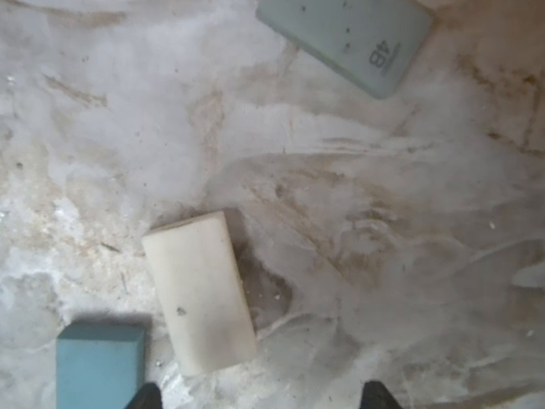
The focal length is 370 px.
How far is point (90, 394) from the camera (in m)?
0.115
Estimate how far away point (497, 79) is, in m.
0.117
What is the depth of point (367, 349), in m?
0.127
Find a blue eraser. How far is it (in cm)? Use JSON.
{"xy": [99, 350], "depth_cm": 11.3}
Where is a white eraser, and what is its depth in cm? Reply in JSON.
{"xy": [188, 249], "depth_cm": 10.9}
